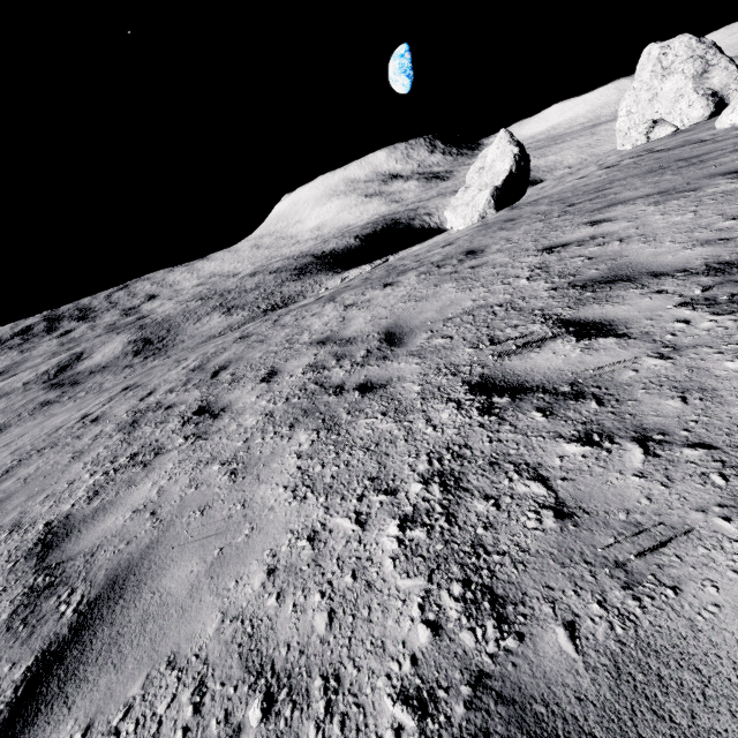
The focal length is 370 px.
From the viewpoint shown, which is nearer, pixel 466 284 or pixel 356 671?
pixel 356 671

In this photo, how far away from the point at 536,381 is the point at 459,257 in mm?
5926

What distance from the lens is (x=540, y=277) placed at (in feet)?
15.7

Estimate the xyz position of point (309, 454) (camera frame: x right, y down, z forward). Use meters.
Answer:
(-0.47, 0.68, 2.94)

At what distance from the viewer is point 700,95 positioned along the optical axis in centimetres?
2197

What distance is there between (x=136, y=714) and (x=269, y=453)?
1.82 meters

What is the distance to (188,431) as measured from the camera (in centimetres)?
457

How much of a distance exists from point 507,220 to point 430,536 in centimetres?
1132

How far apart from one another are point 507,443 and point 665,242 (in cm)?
368

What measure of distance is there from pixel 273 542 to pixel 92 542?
6.07 ft

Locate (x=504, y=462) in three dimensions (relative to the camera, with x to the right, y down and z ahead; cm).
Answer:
(75, 52, 205)

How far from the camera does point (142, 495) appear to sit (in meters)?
3.39

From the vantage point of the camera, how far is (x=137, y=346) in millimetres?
77625

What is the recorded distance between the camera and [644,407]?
2.02m

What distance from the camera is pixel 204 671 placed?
1593 millimetres

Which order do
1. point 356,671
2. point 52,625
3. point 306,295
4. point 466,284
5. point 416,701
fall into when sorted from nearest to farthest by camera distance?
point 416,701 < point 356,671 < point 52,625 < point 466,284 < point 306,295

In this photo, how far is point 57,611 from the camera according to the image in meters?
2.32

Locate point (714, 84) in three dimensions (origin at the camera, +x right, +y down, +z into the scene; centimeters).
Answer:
(2066, -1701, 2208)

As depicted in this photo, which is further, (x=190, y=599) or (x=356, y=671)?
(x=190, y=599)

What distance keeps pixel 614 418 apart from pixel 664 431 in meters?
0.24

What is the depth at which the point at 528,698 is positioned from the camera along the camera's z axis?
1.12 metres

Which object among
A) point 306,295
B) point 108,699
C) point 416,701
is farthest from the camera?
point 306,295

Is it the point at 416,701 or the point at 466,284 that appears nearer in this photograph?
the point at 416,701
